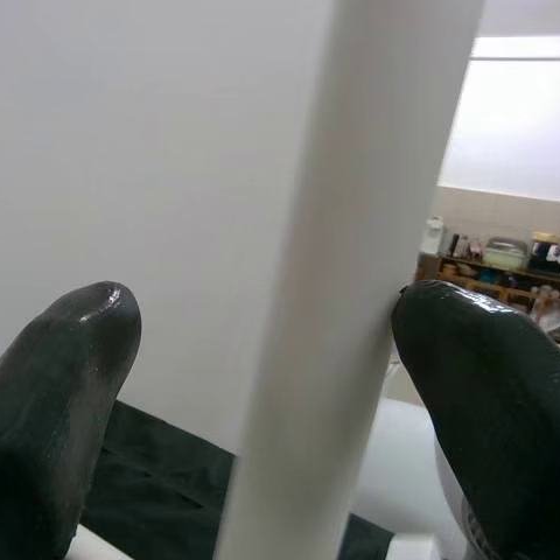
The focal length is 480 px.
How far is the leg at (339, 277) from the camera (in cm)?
9.8
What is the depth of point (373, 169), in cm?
8.9
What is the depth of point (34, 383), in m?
0.061
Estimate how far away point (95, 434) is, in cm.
7.4
